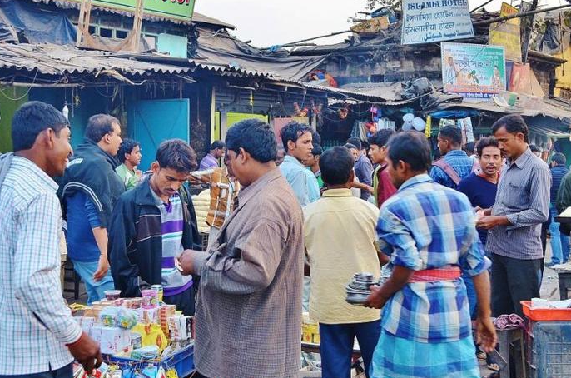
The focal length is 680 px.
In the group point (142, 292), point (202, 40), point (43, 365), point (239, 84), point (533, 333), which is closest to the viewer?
point (43, 365)

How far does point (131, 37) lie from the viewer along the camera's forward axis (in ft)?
45.2

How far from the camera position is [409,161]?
3.57 metres

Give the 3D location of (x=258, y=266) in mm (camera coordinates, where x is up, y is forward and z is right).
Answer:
(-352, 3100, -122)

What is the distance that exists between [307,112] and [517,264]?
9.86m

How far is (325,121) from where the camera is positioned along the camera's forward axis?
17666 millimetres

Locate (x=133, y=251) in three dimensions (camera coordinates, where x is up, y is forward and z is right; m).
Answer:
(-0.42, 4.60, -1.02)

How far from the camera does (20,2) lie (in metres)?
14.3

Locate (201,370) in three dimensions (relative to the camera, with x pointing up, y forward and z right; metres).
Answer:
(-0.90, 3.40, -0.41)

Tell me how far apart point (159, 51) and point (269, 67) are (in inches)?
189

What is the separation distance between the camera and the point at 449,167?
6809 millimetres

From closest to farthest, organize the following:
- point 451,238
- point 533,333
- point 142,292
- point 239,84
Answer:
1. point 451,238
2. point 142,292
3. point 533,333
4. point 239,84

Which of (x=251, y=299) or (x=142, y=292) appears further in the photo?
(x=142, y=292)

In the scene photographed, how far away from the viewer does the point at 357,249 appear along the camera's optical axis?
4.31 m

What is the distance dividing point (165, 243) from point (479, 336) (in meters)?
2.20

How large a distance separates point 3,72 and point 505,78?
15.8 meters

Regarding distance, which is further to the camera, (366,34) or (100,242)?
(366,34)

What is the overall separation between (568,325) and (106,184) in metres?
3.74

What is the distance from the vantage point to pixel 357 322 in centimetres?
421

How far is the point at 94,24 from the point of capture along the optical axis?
51.5ft

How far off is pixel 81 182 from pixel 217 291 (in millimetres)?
2561

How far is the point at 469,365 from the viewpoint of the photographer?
346 centimetres

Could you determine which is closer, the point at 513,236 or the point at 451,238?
the point at 451,238
